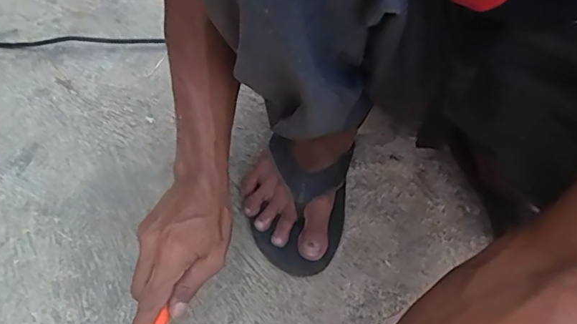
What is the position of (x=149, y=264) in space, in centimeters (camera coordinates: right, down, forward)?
(-12.2, 9.0, 40.1)

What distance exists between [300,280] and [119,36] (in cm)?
43.6

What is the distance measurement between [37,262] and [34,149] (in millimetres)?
150

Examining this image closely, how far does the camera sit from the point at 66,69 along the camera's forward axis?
0.65m

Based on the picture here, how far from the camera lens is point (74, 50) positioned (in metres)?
0.66

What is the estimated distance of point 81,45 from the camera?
0.67 metres

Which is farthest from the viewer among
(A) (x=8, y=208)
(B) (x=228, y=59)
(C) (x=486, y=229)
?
(C) (x=486, y=229)

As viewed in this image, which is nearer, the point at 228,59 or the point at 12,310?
the point at 228,59

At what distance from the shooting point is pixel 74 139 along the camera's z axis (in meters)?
0.59

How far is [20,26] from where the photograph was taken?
0.67 meters

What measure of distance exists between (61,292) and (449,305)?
40.6 cm

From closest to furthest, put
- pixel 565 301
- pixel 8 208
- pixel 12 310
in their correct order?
pixel 565 301 → pixel 12 310 → pixel 8 208

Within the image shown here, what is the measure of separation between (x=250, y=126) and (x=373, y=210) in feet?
0.63

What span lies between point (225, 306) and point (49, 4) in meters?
0.53

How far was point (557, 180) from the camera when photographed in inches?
14.53

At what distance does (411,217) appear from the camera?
593 millimetres

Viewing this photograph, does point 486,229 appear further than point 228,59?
Yes

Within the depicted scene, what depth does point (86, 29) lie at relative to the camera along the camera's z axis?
0.68 meters

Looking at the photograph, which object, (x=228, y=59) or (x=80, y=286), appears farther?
(x=80, y=286)

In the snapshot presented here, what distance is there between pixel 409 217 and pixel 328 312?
157mm

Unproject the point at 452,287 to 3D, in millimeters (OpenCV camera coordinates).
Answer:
(109, 86, 331)

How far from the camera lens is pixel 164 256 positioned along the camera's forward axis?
39.7 centimetres

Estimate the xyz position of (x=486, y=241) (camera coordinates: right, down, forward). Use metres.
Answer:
(0.230, 0.095, 0.586)
